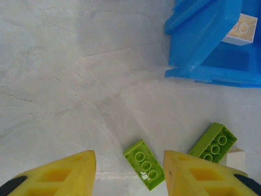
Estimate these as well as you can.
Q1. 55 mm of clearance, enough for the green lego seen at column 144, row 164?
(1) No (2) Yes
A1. (2) Yes

